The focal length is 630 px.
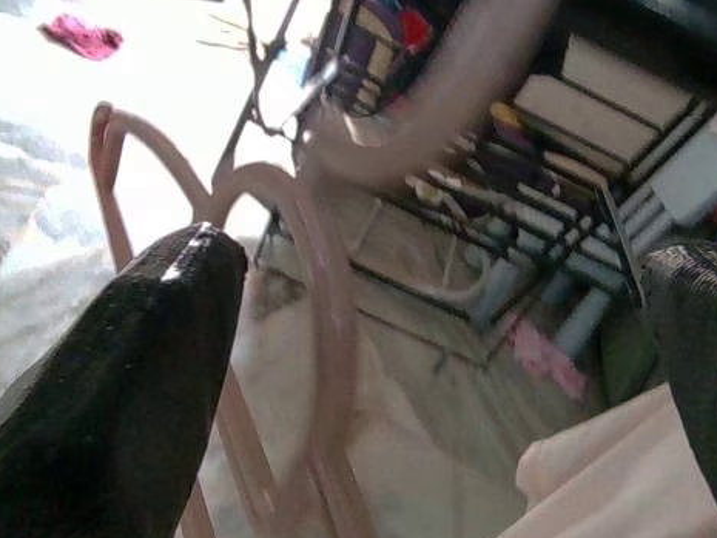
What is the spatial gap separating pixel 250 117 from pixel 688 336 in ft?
2.27

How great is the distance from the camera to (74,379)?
2.52 inches

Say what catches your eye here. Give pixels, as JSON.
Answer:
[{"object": "pink hanger", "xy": [335, 341]}]

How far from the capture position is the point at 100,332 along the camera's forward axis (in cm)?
7.0

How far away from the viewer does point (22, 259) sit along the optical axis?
111.8 centimetres

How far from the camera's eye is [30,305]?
41.42 inches

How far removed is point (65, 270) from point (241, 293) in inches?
45.09

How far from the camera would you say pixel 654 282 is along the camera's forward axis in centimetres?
9.9

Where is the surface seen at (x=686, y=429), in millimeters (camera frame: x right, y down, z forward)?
(48, 23, 89)

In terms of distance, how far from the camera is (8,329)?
3.301ft

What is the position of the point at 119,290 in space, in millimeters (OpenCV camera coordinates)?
(-29, 3, 77)

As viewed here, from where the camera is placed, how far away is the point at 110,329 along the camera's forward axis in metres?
0.07

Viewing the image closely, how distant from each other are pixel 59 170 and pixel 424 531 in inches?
40.33

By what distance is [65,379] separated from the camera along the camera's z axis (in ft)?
0.21
